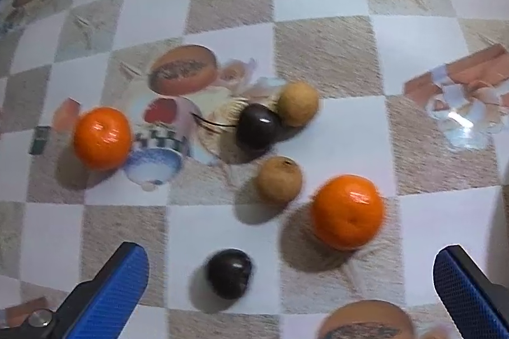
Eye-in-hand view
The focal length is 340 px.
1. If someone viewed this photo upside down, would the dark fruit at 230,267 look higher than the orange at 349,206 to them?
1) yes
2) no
1) yes
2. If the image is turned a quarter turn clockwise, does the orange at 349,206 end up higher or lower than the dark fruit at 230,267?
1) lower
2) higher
1) lower
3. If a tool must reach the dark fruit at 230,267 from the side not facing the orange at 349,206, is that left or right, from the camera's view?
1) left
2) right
1) left
